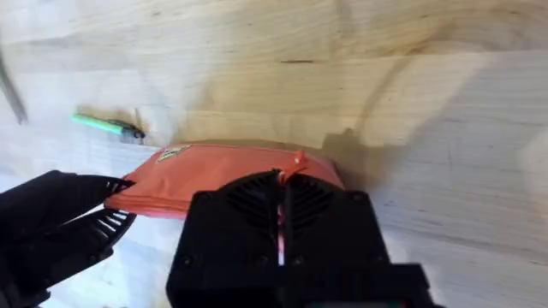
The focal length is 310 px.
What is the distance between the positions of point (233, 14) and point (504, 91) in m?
0.225

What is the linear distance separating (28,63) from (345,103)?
0.496 metres

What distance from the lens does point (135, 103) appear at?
37.5cm

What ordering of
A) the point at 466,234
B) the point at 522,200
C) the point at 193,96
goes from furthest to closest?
the point at 193,96, the point at 466,234, the point at 522,200

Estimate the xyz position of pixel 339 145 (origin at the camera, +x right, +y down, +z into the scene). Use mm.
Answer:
(52, -3, 263)

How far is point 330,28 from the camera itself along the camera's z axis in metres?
0.249

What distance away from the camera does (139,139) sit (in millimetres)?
384

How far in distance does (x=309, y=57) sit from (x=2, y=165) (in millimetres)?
637

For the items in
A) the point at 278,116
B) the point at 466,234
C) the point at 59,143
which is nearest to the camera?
the point at 466,234

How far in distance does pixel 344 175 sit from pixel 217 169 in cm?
10.5

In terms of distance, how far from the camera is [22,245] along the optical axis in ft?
0.801

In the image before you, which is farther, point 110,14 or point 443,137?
point 110,14

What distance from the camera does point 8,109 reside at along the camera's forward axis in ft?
1.744

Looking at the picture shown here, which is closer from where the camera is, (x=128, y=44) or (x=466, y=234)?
(x=466, y=234)

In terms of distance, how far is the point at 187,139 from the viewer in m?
0.345

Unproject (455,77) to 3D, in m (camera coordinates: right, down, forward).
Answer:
(0.122, -0.050, 0.214)

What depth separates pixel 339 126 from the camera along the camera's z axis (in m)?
0.260

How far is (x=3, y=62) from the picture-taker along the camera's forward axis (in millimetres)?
512

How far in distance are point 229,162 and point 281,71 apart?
3.69 inches

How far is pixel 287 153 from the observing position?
0.257 m

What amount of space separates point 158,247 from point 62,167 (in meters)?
0.219

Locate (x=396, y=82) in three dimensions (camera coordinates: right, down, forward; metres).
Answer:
(0.088, -0.050, 0.233)

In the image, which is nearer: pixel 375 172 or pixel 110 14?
pixel 375 172
